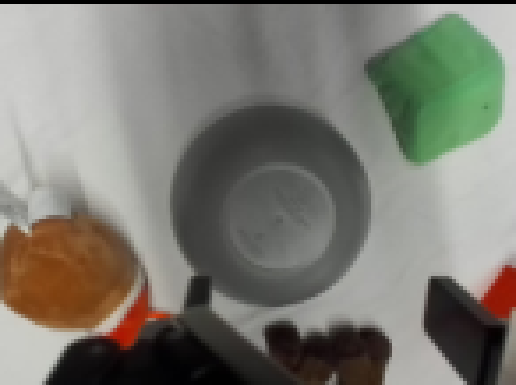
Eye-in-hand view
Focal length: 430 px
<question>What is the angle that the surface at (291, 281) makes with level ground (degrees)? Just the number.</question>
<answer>39</answer>
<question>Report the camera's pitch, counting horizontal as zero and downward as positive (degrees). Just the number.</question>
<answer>83</answer>
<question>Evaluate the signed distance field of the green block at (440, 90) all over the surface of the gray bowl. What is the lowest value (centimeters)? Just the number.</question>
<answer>4.4</answer>
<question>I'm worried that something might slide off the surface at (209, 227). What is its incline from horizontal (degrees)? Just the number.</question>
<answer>30</answer>
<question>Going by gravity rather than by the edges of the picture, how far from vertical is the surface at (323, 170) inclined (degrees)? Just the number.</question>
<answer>58</answer>
